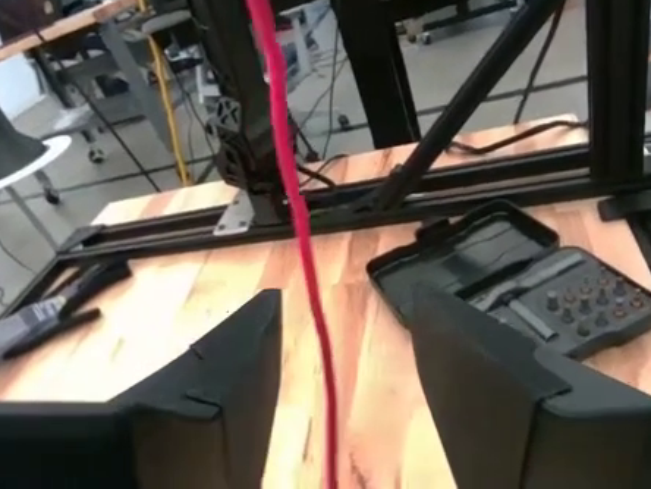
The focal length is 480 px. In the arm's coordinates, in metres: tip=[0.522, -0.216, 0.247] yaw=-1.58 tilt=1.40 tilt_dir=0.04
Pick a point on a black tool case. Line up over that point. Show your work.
Black tool case: at (493, 259)
Where the gripper would land: below the picture
Error right in the picture ≈ 0.106 m
Error up in the picture ≈ 0.278 m
Picture right, in the arm's axes = (cos(yaw), sin(yaw)) = (cos(-1.58), sin(-1.58)) = (-0.009, -1.000)
Picture up, in the arm's axes = (-sin(yaw), cos(yaw)) = (1.000, -0.009)
Move = error right × picture right + error up × picture up = 0.106 × (-0.009, -1.000) + 0.278 × (1.000, -0.009) = (0.277, -0.109) m
New position = tip + move = (0.522, -0.216) + (0.277, -0.109) = (0.799, -0.325) m
Length of the move = √(0.277² + (-0.109)²) = 0.298 m
Lined up before the move (within 0.02 m)? 0.298 ≥ 0.02, so no
